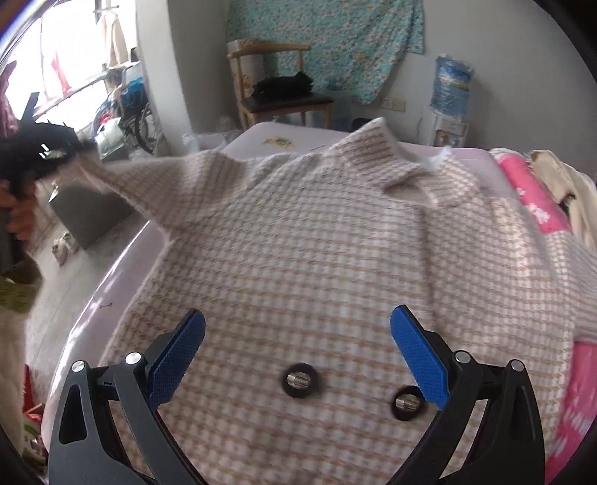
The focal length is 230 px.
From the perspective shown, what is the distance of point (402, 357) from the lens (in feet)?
0.464

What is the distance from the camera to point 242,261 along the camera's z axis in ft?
0.703

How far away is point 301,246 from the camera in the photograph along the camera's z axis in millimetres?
223

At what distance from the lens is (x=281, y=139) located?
1.388 ft

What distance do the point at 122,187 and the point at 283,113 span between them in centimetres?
89.8

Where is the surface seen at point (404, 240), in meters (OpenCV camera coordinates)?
(0.109, -0.005, 0.216)

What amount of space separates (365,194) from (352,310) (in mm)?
158

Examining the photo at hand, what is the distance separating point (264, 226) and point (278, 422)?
0.615 ft

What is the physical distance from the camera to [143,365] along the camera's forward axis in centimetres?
6.0

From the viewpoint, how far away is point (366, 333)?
0.159m

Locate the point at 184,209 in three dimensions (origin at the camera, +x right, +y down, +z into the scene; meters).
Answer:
(-0.136, -0.044, 0.254)

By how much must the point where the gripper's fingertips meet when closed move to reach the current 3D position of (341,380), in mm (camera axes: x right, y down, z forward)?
(29, 56, 8)

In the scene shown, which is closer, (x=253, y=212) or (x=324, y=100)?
(x=253, y=212)

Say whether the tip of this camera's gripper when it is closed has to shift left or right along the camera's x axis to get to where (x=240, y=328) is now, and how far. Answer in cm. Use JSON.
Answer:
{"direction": "left", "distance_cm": 4.6}

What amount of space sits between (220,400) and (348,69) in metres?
1.718

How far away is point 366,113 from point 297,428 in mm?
1714

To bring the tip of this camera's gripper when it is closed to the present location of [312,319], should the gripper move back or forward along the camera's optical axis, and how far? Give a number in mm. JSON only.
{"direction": "forward", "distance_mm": 43}

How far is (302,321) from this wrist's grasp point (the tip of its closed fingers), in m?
0.048

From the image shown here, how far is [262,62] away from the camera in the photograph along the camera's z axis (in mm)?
1180

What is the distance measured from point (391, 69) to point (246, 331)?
1658 mm

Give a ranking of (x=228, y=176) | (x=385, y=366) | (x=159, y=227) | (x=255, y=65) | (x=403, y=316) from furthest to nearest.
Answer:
(x=255, y=65), (x=228, y=176), (x=159, y=227), (x=385, y=366), (x=403, y=316)

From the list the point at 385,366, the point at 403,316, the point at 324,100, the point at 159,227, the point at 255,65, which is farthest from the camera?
the point at 255,65

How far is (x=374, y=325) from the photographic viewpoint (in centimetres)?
16.3

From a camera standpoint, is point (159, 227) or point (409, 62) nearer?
point (159, 227)

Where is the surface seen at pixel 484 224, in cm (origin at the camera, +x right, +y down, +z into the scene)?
(24.6, -2.9, 22.7)

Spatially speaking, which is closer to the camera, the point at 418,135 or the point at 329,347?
the point at 329,347

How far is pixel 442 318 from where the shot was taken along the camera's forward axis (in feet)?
0.537
